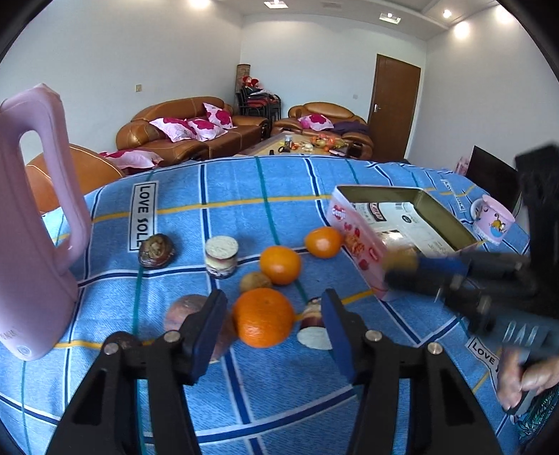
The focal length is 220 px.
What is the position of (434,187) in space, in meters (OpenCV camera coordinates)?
(0.339, -0.090, 0.381)

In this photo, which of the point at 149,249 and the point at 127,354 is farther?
the point at 149,249

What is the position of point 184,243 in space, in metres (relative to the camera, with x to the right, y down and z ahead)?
(-0.106, 0.017, 0.225)

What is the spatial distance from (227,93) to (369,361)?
4292 millimetres

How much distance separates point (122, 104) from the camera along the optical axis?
5.143 ft

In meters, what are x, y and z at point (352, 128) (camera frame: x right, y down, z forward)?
(1.158, -1.584, 3.089)

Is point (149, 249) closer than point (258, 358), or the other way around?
point (258, 358)

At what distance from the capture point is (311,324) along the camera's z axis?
0.139 meters

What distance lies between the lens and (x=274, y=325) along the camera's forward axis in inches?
5.28

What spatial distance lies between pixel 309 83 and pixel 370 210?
4157 millimetres

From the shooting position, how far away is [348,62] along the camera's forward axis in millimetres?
3062

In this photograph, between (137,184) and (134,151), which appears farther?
(134,151)

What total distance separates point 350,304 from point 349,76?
438.0 centimetres

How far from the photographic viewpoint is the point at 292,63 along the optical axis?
328.6 centimetres

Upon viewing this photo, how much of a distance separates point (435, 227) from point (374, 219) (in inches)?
5.09

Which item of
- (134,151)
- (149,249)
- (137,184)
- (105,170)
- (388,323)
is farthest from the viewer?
(134,151)

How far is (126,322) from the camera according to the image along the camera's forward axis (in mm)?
141

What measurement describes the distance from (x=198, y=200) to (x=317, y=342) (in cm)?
20.4

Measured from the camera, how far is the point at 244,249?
0.772 feet

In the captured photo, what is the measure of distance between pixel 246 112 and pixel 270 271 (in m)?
3.945

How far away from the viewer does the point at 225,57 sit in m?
2.931

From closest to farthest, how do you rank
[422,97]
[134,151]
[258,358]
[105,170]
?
[258,358] → [105,170] → [134,151] → [422,97]

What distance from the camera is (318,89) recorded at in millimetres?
3473
